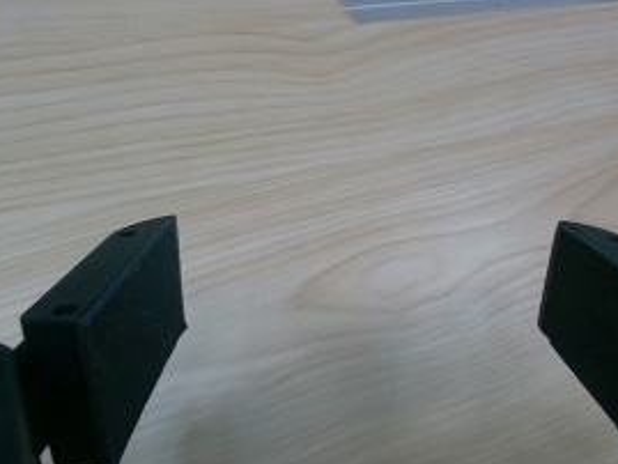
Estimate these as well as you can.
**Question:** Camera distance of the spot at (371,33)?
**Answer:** 8.9in.

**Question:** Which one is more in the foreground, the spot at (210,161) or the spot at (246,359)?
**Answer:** The spot at (246,359).

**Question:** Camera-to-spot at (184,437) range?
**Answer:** 4.5in.

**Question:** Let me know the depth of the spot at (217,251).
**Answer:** 5.7in.

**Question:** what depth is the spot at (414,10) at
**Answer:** 9.5in.

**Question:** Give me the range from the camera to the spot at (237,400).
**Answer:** 4.7in.

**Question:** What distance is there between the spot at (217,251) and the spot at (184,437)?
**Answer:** 2.1in.

